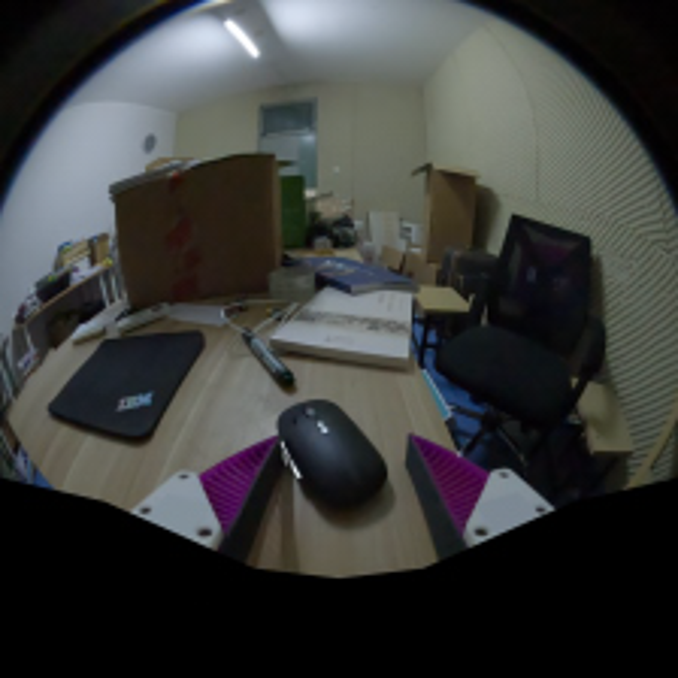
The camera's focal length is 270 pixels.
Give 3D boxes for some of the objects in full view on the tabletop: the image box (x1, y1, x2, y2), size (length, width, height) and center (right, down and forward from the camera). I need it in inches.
black computer mouse: [278, 400, 387, 508]; [3.2, 1.9, 1.6]; [-0.3, 3.3, 6.8] in

